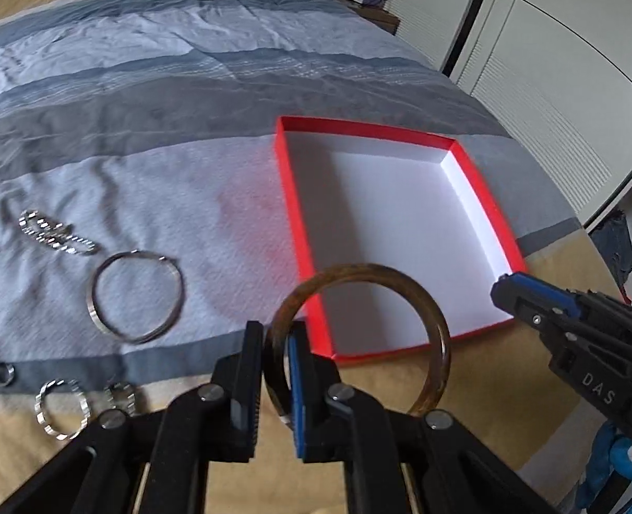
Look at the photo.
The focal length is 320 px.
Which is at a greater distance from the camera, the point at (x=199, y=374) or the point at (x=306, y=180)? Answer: the point at (x=306, y=180)
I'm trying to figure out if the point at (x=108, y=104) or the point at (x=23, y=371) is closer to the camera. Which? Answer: the point at (x=23, y=371)
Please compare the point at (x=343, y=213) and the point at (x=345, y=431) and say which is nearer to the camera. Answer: the point at (x=345, y=431)
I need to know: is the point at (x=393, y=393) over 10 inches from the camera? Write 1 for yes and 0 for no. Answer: 0
